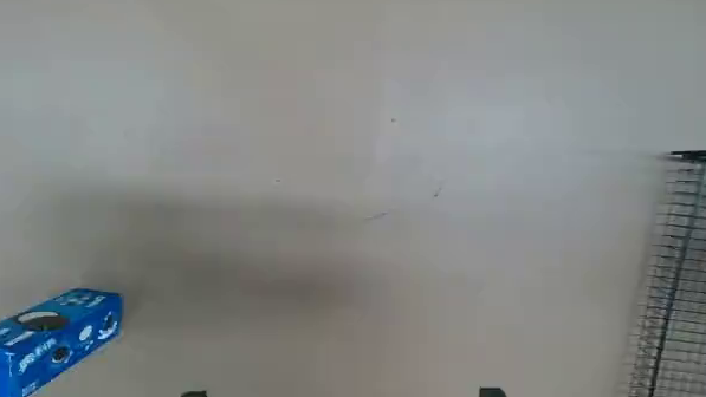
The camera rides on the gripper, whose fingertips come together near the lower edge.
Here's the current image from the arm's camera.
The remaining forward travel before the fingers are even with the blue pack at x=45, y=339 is 29.2 cm.
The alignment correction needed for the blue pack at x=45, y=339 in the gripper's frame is 32.4 cm left and 8.8 cm down.
